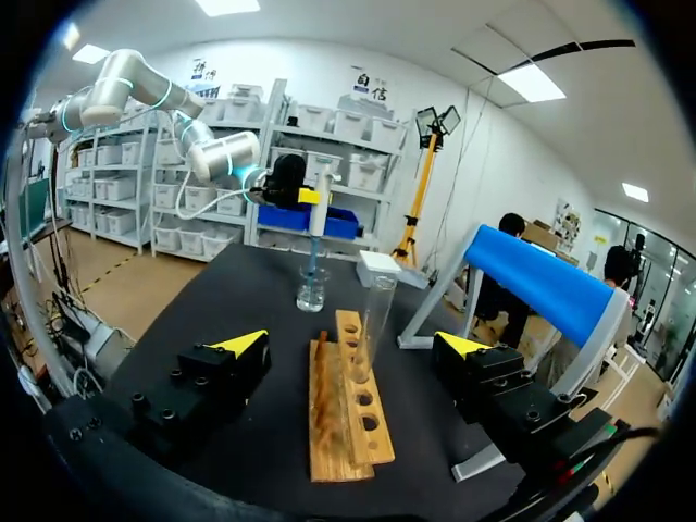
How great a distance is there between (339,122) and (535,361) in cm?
250.2

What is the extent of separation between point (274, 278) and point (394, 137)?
167.8 centimetres

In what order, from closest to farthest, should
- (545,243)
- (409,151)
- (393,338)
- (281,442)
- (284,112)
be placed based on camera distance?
(281,442) < (393,338) < (284,112) < (409,151) < (545,243)

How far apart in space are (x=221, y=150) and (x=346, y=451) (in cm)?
60.9

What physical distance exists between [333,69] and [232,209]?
1805 millimetres

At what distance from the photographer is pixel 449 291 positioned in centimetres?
246.1

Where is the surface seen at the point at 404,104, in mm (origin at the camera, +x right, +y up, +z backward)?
(561, 1645, -2089)

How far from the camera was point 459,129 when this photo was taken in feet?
7.340

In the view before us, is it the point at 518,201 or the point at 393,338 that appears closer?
the point at 393,338

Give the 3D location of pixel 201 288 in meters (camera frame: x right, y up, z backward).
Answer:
(-0.341, -0.076, -0.434)

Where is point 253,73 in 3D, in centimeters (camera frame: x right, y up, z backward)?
(-108.2, 198.7, -175.0)

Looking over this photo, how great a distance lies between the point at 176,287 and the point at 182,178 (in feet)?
4.238

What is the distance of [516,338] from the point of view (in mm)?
1522

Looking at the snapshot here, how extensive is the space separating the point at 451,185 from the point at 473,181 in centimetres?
35.3

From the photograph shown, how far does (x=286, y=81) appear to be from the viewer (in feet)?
4.739

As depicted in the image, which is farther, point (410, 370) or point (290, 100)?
point (290, 100)

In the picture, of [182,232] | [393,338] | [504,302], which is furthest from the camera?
[182,232]

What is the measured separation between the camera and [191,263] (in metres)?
1.920

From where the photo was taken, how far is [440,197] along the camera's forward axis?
249.3 cm

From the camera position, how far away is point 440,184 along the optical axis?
2.441m

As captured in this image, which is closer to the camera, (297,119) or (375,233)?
(297,119)

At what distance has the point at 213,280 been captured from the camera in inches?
19.04

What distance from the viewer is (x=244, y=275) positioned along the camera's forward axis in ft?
1.801
